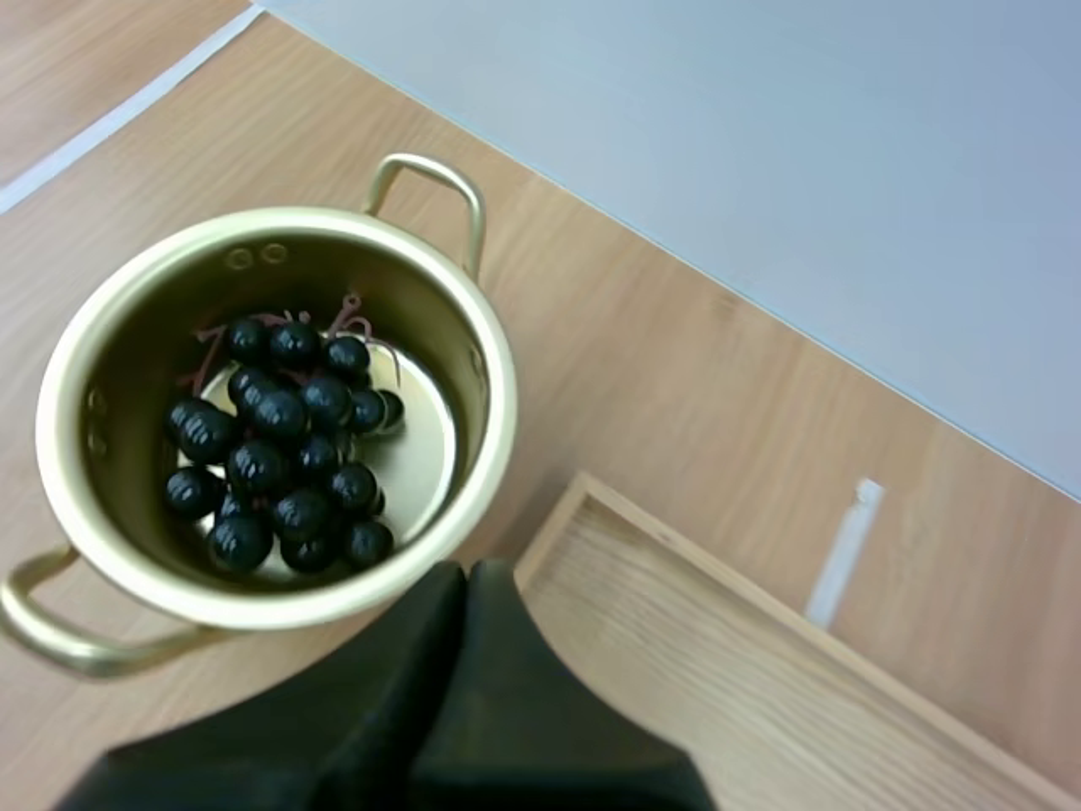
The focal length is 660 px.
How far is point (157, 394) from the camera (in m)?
0.26
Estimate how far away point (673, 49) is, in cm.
44.1
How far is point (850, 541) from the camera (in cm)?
32.2
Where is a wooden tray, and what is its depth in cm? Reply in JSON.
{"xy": [786, 722], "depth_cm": 27.7}
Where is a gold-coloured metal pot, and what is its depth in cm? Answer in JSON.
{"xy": [267, 261], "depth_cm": 26.6}
